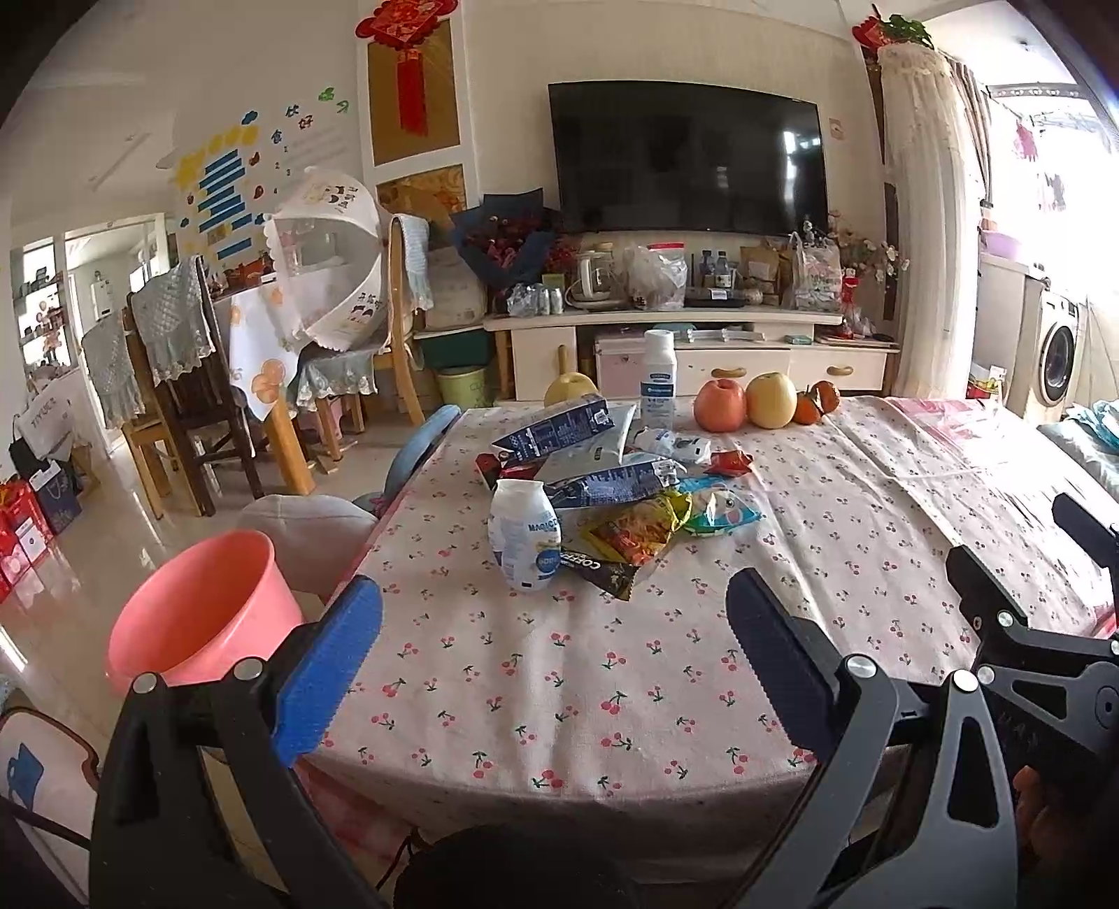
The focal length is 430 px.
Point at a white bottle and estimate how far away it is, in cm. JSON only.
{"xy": [522, 516], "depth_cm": 31.3}
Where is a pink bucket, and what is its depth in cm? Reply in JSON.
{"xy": [219, 604], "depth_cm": 33.6}
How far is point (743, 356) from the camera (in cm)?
151.9
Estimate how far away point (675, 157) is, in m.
1.397
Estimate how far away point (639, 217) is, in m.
1.543
